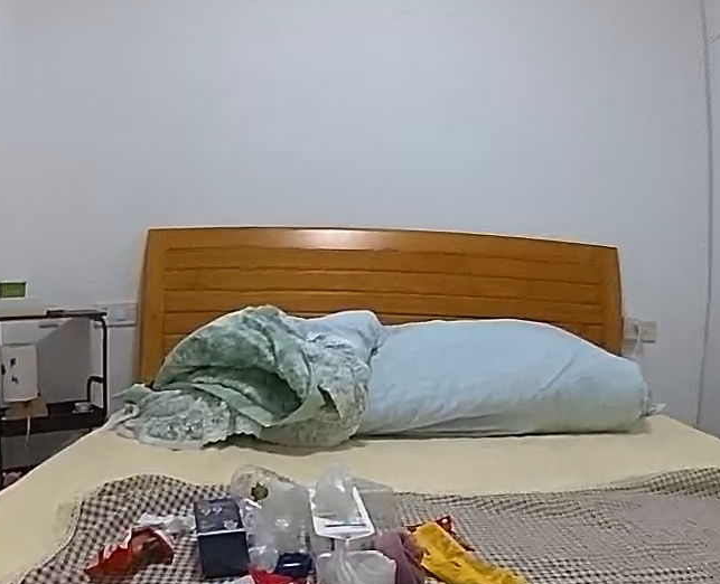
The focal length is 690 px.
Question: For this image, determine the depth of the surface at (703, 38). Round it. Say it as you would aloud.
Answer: two hundred seventy centimetres

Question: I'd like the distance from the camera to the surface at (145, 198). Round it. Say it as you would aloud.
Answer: two hundred fifty-two centimetres

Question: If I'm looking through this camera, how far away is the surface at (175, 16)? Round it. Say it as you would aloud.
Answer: two hundred fifty-seven centimetres

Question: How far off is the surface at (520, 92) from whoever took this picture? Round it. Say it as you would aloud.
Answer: two hundred sixty-four centimetres

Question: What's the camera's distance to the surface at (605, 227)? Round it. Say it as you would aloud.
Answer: two hundred sixty-three centimetres

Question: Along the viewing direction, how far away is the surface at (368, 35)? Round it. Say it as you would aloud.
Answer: two hundred sixty-one centimetres

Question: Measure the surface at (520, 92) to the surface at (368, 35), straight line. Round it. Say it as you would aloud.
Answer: sixty-three centimetres

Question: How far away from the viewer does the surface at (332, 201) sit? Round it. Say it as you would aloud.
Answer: two hundred fifty-seven centimetres

